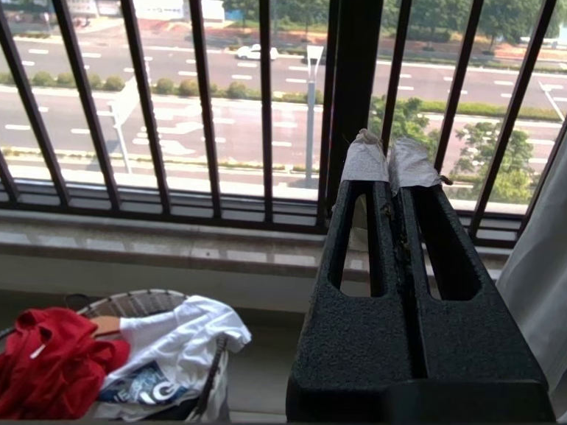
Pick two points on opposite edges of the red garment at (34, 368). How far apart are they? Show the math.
Actual size ≈ 17.4 cm
Endpoints: (2, 349), (93, 404)
Size in pixels = √((93 − 2)² + (404 − 349)²) = 106 px
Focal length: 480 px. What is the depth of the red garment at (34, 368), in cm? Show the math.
Distance from the camera = focal length × actual size / size in pixels = 480 × 17.4 / 106 = 78.8 cm
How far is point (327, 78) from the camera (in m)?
0.96
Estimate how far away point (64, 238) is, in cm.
116.4
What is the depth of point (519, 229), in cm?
121.0
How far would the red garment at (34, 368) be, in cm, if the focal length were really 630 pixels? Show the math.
Distance from the camera = focal length × actual size / size in pixels = 630 × 17.4 / 106 = 103.4 cm
